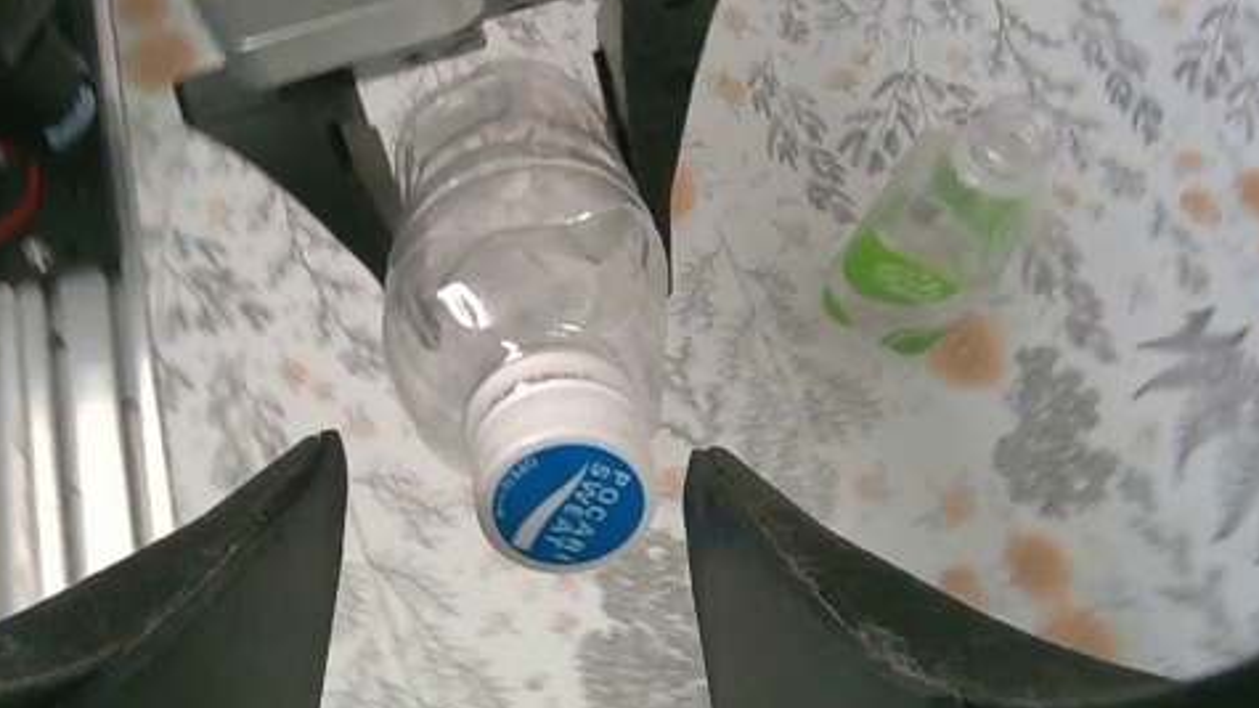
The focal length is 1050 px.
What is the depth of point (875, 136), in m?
0.552
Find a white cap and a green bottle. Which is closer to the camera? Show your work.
White cap: at (563, 491), depth ≈ 16.4 cm
Green bottle: at (921, 245), depth ≈ 40.8 cm
Compare the depths: 16.4 < 40.8
Closer: white cap
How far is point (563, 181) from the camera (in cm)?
21.0
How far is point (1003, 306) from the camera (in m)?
0.517
